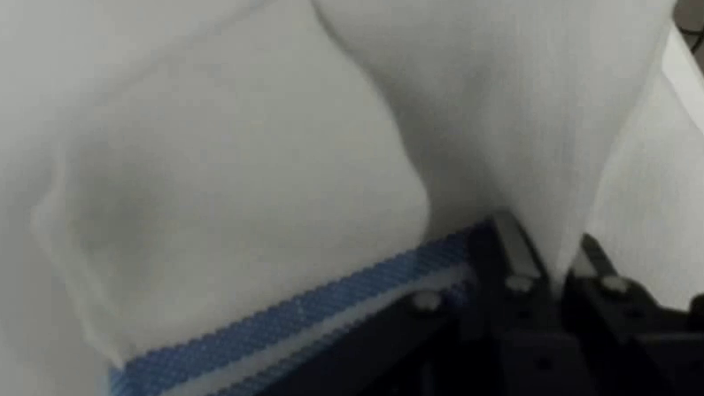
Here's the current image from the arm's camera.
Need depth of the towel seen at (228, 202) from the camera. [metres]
0.154 m.
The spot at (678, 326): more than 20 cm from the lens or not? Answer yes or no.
No.
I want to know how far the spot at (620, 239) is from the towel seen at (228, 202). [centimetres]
10.0 cm.
